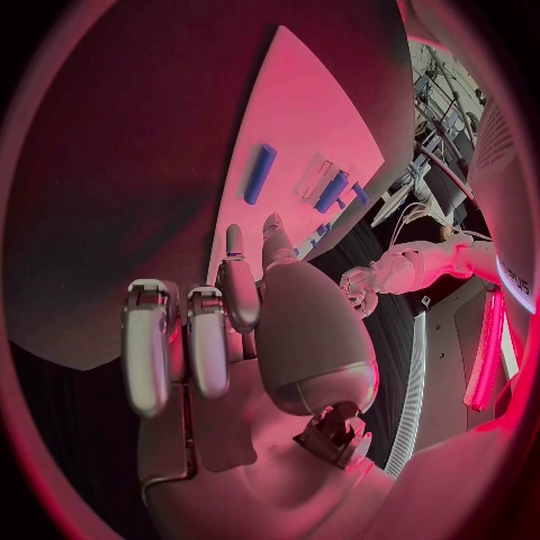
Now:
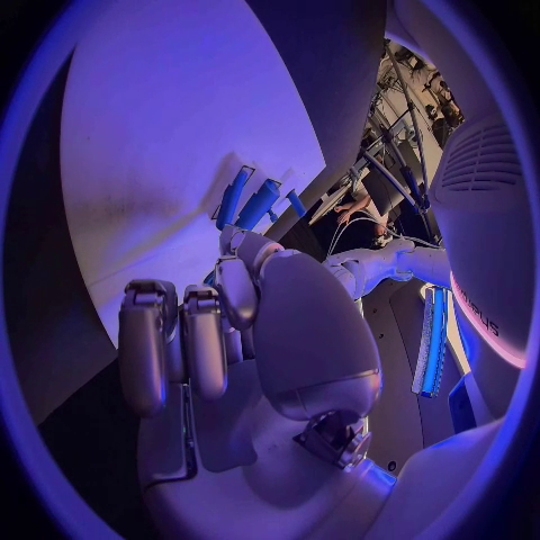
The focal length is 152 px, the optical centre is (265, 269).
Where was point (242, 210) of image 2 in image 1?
[322, 193]
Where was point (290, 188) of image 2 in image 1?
[355, 180]
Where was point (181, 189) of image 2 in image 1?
[288, 171]
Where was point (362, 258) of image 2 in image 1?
[422, 249]
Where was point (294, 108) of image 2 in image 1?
[354, 119]
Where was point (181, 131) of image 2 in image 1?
[295, 135]
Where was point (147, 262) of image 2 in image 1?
[255, 223]
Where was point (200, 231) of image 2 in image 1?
[291, 207]
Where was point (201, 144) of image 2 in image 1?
[303, 144]
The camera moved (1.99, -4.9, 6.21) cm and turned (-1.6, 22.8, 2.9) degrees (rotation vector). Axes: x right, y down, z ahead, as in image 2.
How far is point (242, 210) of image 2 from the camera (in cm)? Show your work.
In image 1: (322, 193)
Lens distortion: too large to triangulate
Depth by eye: about 16.3 cm
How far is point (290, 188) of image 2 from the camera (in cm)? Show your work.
In image 1: (355, 180)
Lens distortion: too large to triangulate
Depth by eye: about 25.6 cm
